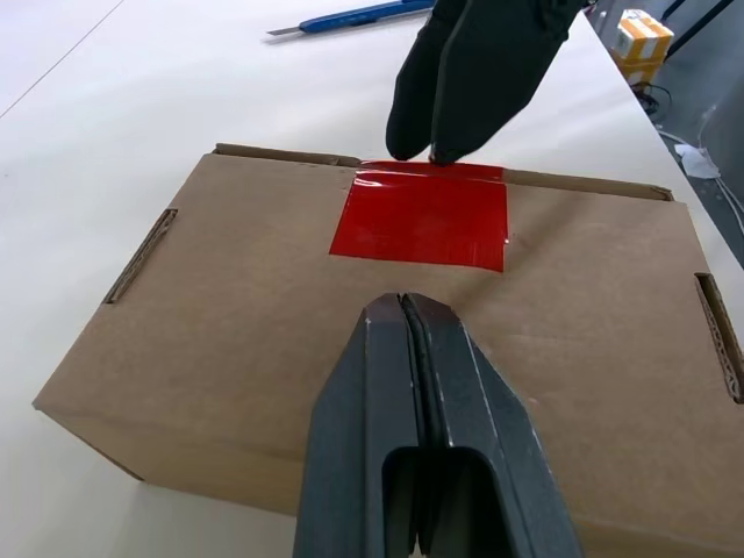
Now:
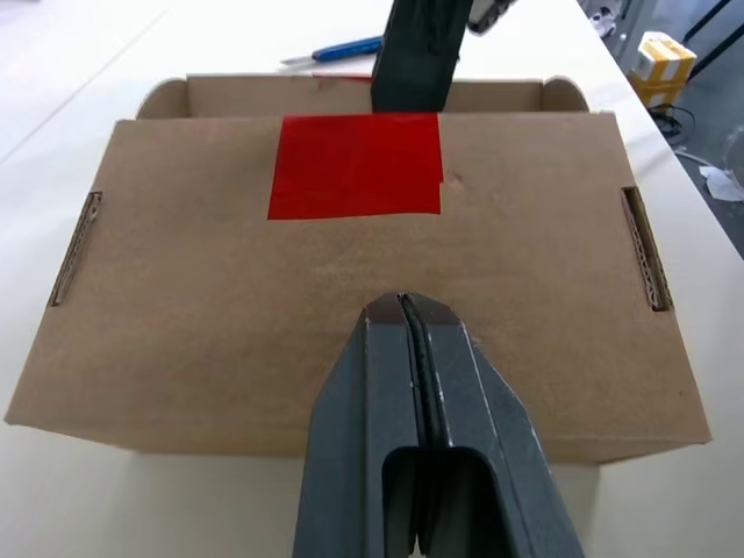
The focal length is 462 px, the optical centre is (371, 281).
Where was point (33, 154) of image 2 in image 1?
[40, 146]
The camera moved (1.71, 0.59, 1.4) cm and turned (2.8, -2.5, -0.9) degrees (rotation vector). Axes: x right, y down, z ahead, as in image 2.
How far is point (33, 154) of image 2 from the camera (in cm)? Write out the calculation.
In image 1: (40, 146)
Lens distortion: small
With the camera's turn undone = (40, 146) rotated by (-2.8, 2.5, 0.9) degrees = (75, 169)
Shift in x = 75 - 33 = 42 px
Pixels from centre = 75 - 371 = -296 px
Depth = (focal length * move right - pixels from centre * move ahead) / shift = (462 * 1.71 - (-296) * 1.4) / 42 = (790.02 - (-414.4)) / 42 = 1204.42 / 42 = 28.7 cm
